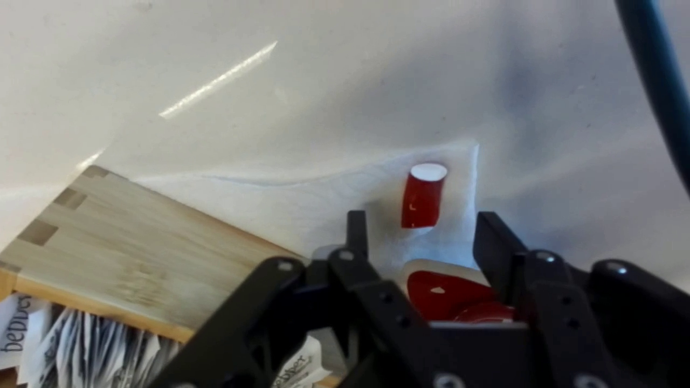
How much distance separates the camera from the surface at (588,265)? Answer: The depth is 219 mm.
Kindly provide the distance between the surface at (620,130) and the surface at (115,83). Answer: My estimate is 209 mm.
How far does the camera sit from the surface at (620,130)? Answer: Around 172 mm.
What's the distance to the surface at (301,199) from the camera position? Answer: 184 mm, roughly.
